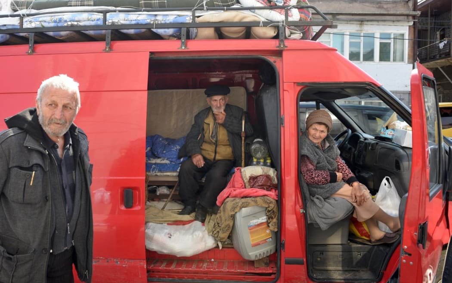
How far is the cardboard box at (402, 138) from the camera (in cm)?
341.4
